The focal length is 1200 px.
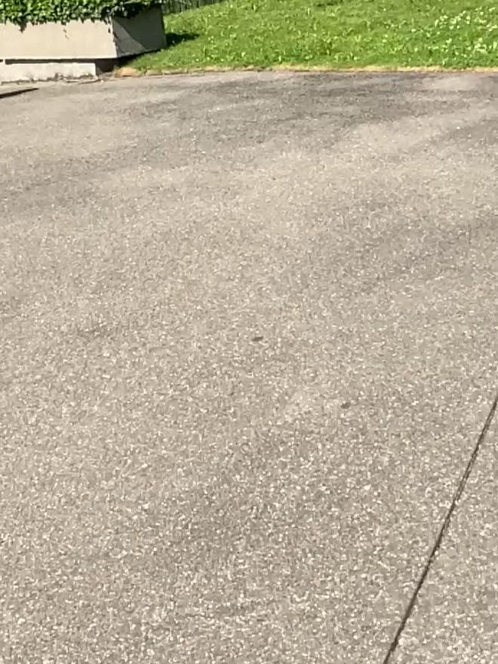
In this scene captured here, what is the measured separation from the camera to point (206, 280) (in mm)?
4501

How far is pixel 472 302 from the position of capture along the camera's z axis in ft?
12.9

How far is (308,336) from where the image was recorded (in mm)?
3873

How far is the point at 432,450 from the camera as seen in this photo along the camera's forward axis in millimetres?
3042

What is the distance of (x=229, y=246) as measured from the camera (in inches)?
190

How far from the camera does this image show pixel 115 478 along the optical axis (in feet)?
10.4

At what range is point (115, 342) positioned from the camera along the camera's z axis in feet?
13.4

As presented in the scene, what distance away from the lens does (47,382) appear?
3.83m

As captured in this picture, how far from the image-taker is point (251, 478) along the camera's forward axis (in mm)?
3047
